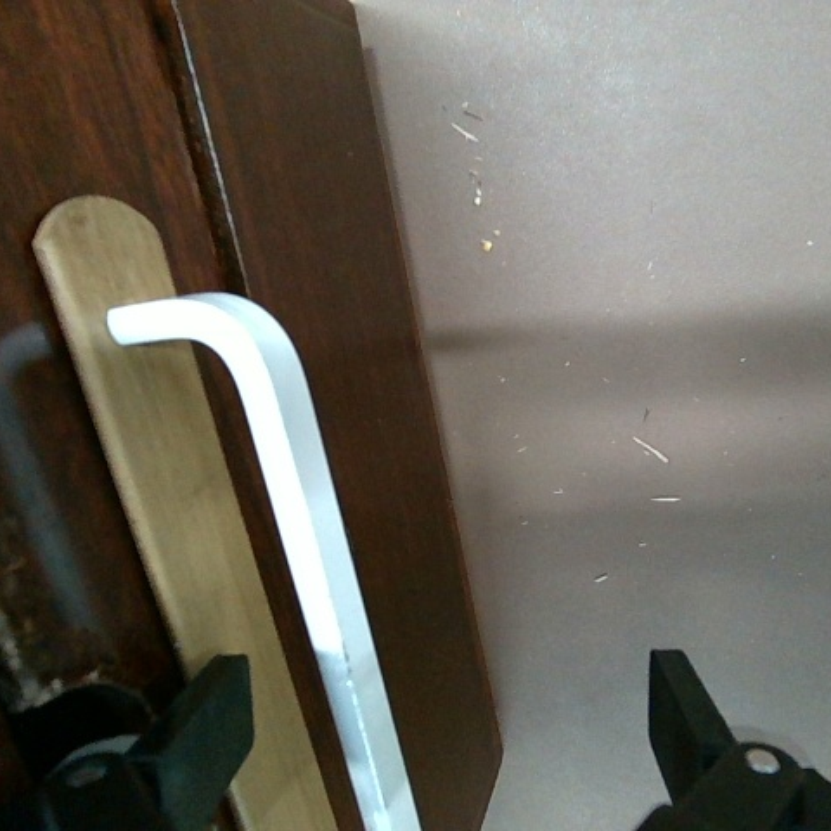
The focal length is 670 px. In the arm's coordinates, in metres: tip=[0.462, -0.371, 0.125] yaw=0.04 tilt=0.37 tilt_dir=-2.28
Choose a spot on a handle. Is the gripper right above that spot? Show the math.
Handle: at (291, 468)
Going straight down, the gripper lands at: (548, 463)
Gap right in the image ≈ -0.021 m
Gap up in the image ≈ 0.064 m
Image right, in the arm's axes = (cos(yaw), sin(yaw)) = (cos(0.04), sin(0.04)) = (0.999, 0.040)
Image up, in the arm's axes = (-sin(yaw), cos(yaw)) = (-0.040, 0.999)
Move = gap right · image right + gap up · image up = -0.021 · (0.999, 0.040) + 0.064 · (-0.040, 0.999) = (-0.024, 0.063) m
New position = tip + move = (0.462, -0.371) + (-0.024, 0.063) = (0.438, -0.308) m
Length of the move = √((-0.024)² + 0.063²) = 0.067 m
Lined up (within 0.02 m)? 0.067 ≥ 0.02, so no
